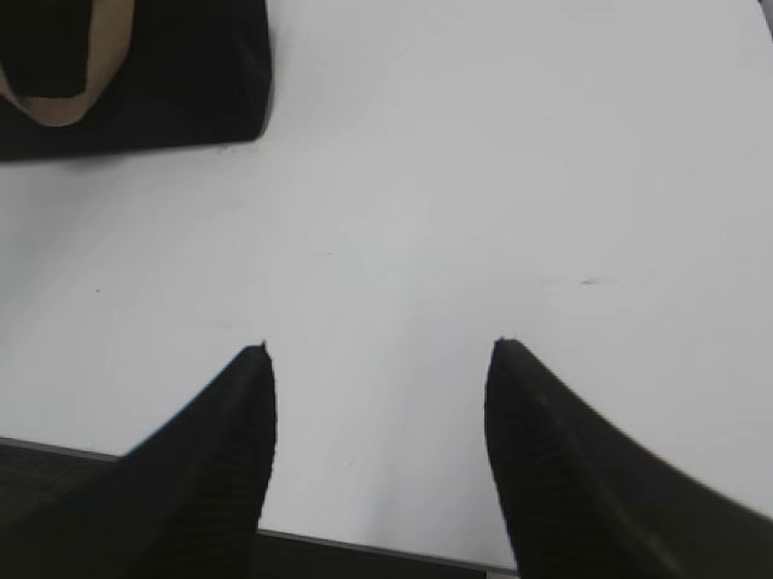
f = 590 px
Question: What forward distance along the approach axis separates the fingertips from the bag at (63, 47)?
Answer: About 0.328 m

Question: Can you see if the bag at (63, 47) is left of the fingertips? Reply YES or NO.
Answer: YES

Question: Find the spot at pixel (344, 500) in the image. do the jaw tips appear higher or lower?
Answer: Higher

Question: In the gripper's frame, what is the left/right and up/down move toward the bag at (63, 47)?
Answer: Left by 0.206 m, then up by 0.042 m

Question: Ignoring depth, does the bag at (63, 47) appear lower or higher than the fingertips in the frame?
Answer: Higher

